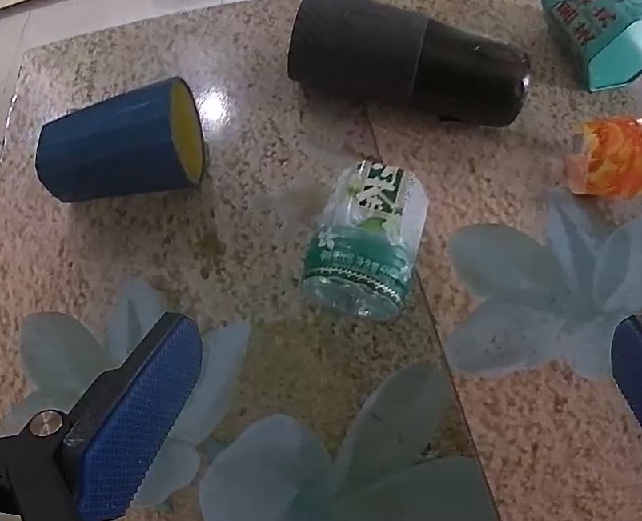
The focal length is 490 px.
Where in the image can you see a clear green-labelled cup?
[365, 242]

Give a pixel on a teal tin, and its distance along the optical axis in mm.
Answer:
(605, 22), 314 mm

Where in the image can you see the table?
(281, 30)

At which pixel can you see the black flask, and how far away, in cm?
(405, 58), 31.1 cm

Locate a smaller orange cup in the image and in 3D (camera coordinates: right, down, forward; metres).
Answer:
(613, 158), at (0.203, -0.067, 0.294)

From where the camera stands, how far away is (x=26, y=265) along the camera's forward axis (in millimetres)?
327

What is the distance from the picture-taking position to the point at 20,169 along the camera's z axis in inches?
14.07

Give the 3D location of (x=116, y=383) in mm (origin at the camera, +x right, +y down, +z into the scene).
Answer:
(-42, 26, 91)

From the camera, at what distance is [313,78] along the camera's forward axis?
339 mm

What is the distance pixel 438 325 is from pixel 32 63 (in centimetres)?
43.9

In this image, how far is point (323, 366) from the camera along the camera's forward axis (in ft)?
0.998

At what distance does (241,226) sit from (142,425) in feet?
0.829

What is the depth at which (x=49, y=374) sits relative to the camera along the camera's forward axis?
300mm

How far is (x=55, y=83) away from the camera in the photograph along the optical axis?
0.390 metres

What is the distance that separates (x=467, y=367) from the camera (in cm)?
30.1

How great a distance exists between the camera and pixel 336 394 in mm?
297

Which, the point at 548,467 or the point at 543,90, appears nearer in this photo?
the point at 548,467

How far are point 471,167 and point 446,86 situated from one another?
0.068 meters

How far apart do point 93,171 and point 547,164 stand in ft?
1.110

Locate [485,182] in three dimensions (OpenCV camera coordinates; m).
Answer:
(0.122, -0.057, 0.349)

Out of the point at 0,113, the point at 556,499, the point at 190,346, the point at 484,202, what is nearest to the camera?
the point at 190,346

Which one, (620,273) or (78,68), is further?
(78,68)

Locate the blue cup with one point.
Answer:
(121, 142)
